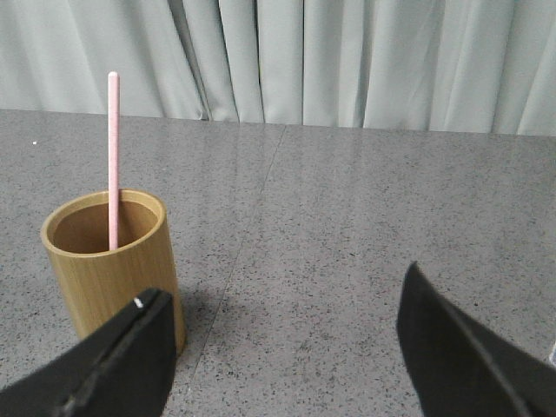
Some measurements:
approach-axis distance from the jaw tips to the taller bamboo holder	0.143 m
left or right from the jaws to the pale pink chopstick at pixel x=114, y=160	Left
